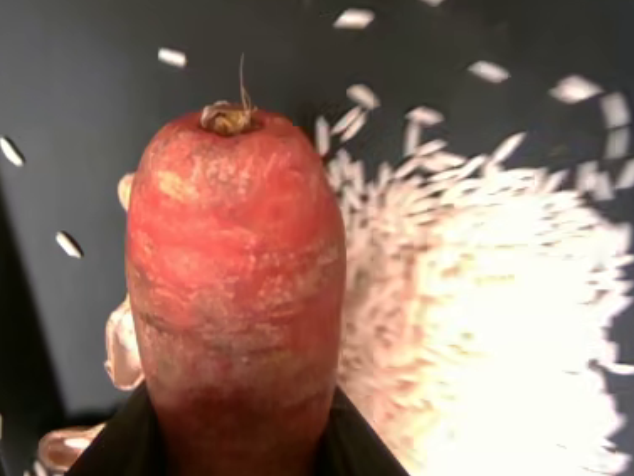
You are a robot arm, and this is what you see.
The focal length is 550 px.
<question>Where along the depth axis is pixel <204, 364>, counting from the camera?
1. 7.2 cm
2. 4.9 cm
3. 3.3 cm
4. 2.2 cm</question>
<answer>1</answer>
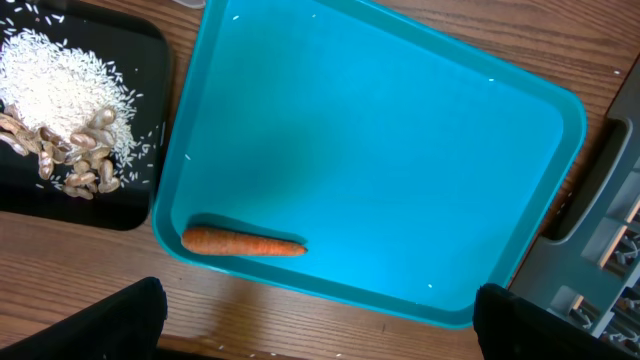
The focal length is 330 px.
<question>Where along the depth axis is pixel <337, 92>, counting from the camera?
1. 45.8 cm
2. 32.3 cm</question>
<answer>2</answer>
